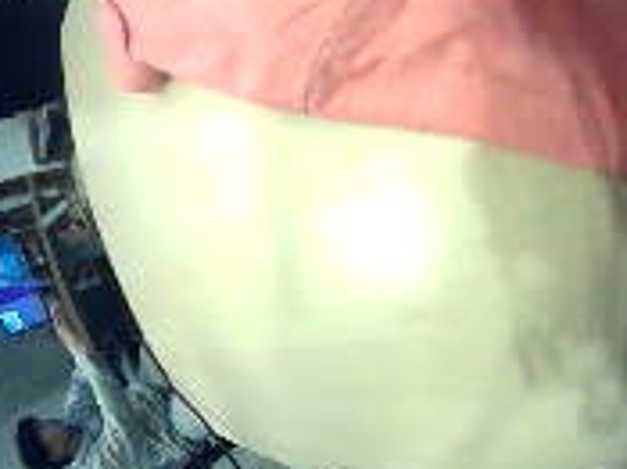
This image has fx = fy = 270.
Question: Tell me which of point (406, 84) and point (492, 406) is more distant from the lens.
A) point (492, 406)
B) point (406, 84)
Answer: A)

Question: Let me know the depth of point (428, 334).
A) 0.063 m
B) 0.337 m
C) 0.110 m
D) 0.192 m
Answer: C)

Question: In this picture, how far from the camera is point (198, 51)?
A) 0.186 m
B) 0.107 m
Answer: B)

